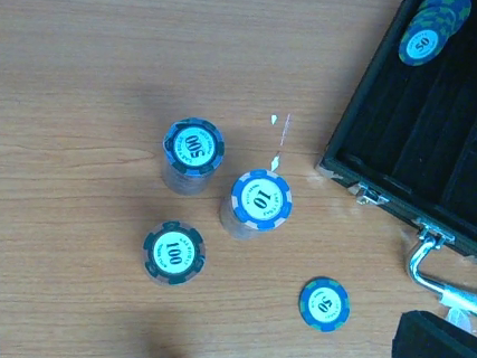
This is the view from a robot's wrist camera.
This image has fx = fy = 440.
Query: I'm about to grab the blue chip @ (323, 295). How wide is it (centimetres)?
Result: 3.9
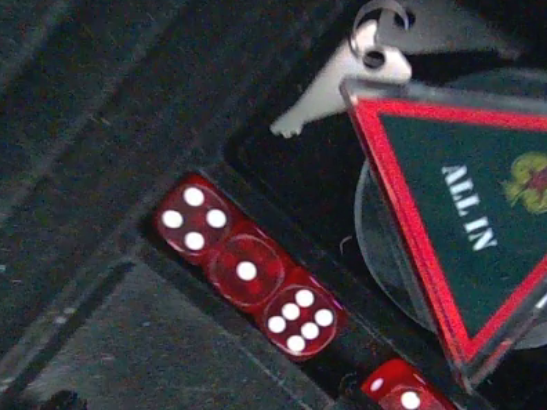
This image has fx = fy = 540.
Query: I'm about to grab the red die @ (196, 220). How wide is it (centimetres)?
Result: 1.6
